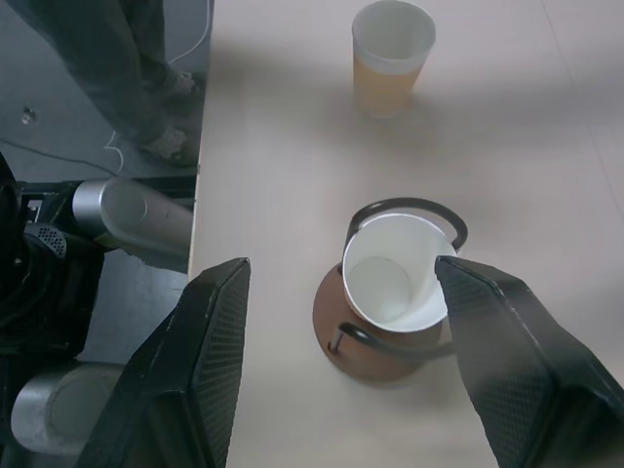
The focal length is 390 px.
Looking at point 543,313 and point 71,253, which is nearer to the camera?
point 543,313

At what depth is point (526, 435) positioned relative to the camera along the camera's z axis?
0.215 ft

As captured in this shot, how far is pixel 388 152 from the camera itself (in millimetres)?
375

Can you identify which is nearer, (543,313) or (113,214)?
(543,313)

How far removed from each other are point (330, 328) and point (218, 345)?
9.76 inches

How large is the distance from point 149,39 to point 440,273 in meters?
1.12

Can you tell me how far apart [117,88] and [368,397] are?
92.4 centimetres

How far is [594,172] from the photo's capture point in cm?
36.4

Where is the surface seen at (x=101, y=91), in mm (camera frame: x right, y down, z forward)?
(-485, -338, 902)

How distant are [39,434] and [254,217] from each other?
32.1 centimetres

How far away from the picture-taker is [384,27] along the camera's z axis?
348 mm

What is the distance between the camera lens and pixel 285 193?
1.189ft

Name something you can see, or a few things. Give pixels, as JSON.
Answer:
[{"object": "wire cup holder", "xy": [390, 332]}]

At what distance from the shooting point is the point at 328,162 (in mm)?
373

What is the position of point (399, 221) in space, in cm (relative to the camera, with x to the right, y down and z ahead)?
(6.1, -0.8, 25.5)

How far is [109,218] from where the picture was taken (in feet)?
1.44

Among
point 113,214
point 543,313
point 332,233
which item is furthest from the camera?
point 113,214

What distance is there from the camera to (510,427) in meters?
0.07
